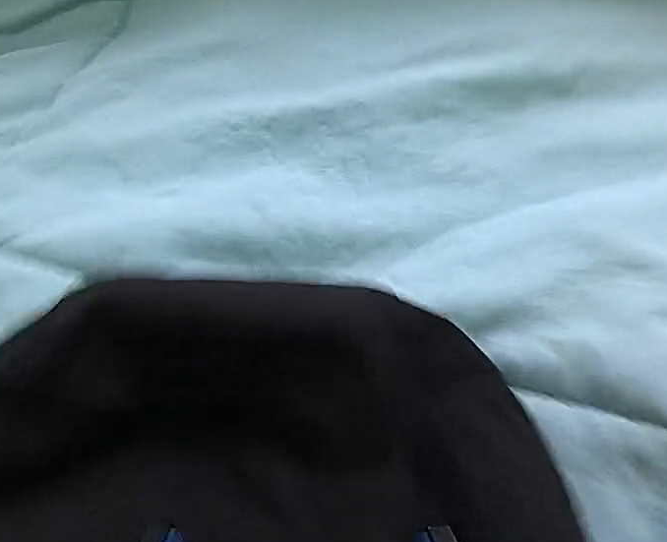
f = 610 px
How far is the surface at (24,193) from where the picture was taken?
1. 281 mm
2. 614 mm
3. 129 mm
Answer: 1.
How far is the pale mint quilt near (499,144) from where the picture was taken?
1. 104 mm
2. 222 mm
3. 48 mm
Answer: 2.
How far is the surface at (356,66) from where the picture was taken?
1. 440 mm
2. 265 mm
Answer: 2.
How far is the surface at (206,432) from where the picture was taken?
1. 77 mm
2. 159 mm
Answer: 2.
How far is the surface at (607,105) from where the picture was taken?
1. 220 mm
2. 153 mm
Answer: 1.
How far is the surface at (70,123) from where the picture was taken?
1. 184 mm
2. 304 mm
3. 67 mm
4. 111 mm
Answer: 2.
